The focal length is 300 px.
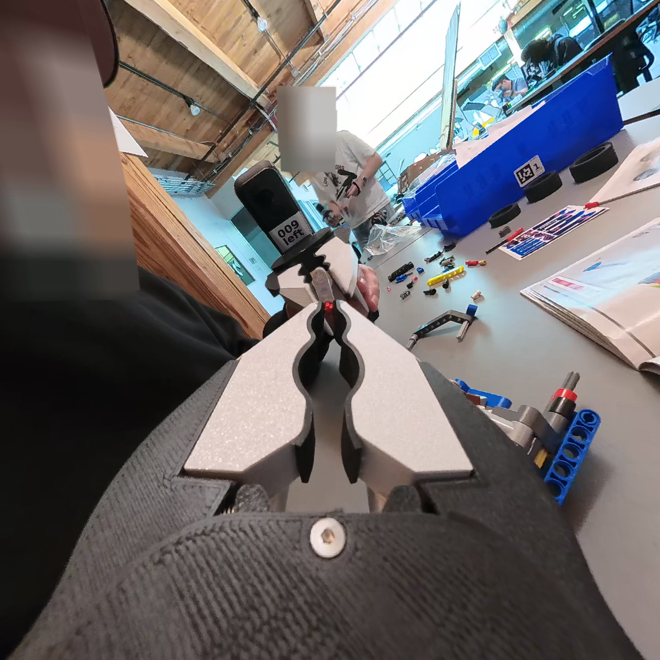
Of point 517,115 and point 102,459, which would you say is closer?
point 102,459

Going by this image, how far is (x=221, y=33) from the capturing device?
342.5 centimetres

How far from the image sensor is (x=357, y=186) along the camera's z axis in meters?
1.800

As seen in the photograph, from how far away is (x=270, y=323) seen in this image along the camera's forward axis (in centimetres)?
40.2

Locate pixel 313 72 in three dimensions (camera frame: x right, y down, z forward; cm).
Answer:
(-25.5, -390.9, 454.1)

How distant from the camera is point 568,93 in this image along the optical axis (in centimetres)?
44.2

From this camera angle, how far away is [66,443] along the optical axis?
198 mm

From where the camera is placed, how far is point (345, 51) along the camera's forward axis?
14.368 feet

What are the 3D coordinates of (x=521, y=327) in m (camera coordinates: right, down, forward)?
(0.146, -0.002, 0.228)

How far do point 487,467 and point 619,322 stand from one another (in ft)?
0.505

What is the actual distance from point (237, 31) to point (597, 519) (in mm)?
5136

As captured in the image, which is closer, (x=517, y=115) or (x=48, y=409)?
(x=48, y=409)

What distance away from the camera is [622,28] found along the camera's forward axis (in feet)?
6.825

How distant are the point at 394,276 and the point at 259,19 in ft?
14.492

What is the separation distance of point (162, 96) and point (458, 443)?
16.202 feet

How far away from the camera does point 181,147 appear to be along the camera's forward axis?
4.226 meters

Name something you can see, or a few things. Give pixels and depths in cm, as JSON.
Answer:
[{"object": "open instruction booklet", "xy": [606, 302], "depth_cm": 17.2}, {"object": "short grey beam", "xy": [322, 284], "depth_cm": 16.0}, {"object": "sticker sheet", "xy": [548, 229], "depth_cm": 33.8}, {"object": "blue bin", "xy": [529, 149], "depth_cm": 47.5}]

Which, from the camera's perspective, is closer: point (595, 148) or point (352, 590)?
point (352, 590)
